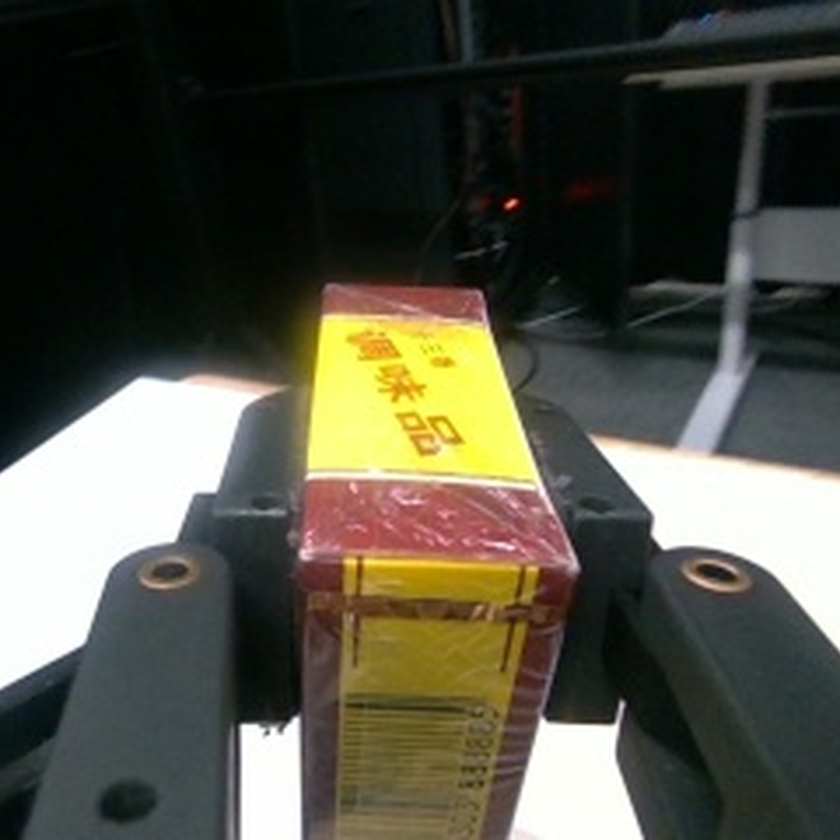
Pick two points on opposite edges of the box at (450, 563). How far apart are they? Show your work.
Actual size ≈ 2.3 cm
Opposite edges: (299, 563), (575, 563)
Apparent size = 575 - 299 = 276 px
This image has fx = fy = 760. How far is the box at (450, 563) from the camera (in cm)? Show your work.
Depth = focal length · actual size / apparent size = 760 · 2.3 / 276 = 6.3 cm
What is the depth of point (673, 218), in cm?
203.6
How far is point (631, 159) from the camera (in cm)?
154.5
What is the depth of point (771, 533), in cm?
42.1
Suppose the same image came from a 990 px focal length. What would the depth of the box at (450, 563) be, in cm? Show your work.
Depth = focal length · actual size / apparent size = 990 · 2.3 / 276 = 8.2 cm
